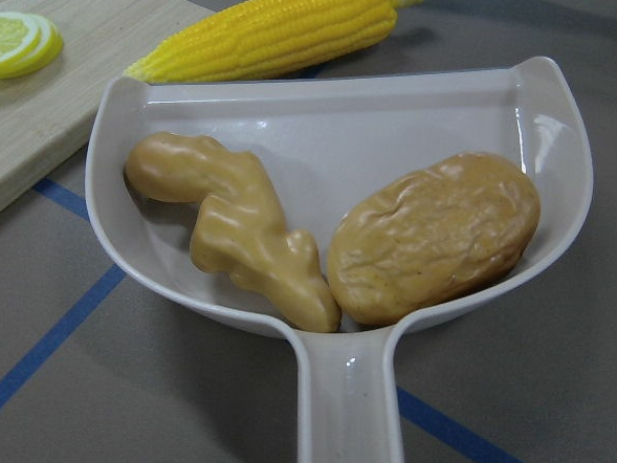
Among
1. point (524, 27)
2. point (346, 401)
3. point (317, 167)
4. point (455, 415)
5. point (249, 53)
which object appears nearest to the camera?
point (346, 401)

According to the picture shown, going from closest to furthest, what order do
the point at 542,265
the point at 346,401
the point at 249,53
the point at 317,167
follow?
1. the point at 346,401
2. the point at 542,265
3. the point at 317,167
4. the point at 249,53

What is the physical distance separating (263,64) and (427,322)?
199 millimetres

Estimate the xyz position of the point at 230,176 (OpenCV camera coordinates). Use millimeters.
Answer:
(-32, -23, 204)

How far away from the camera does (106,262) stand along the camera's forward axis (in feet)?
0.817

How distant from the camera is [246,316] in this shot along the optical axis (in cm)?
16.2

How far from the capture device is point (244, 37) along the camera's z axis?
28.9 cm

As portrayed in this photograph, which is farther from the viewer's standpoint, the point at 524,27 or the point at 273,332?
the point at 524,27

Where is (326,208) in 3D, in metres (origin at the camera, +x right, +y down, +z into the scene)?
(0.009, -0.011, 0.242)

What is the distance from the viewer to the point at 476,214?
18.1 centimetres

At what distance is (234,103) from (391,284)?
139 millimetres

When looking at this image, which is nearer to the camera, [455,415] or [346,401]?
[346,401]

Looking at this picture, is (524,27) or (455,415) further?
(524,27)

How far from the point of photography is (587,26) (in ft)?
1.126

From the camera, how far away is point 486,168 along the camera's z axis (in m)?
0.190

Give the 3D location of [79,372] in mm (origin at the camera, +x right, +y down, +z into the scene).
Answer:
(-102, 63, 217)

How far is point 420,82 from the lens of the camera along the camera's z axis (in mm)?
257

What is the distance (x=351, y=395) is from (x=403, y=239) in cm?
6.1

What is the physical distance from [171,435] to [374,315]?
99mm

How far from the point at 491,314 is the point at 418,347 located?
0.039m

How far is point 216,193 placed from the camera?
0.673 feet

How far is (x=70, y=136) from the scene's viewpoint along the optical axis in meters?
0.286

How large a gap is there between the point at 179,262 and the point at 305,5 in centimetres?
17.8
